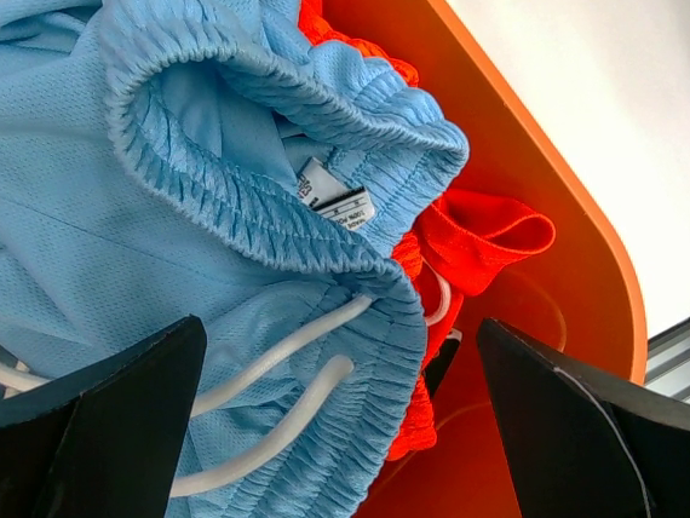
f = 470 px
Query: Judging from the image, how far is the light blue shorts at (143, 216) from the surface at (147, 299)?
Result: 3.0 cm.
Query: Checking: how far is the surface at (93, 516) from the surface at (412, 493)?
Result: 19.8 cm.
Query: If I drew a straight line from the surface at (97, 197) to the surface at (440, 4), how long would it be?
Result: 15.3 cm.
Query: How far away does the surface at (312, 194) sit from the point where this was shot?
Result: 19.5 cm.
Query: Depth of the surface at (93, 516) from the viewer?
Result: 8.4 cm.
Query: Guess how far the surface at (234, 303) is from the lens.
Result: 17.8 cm.
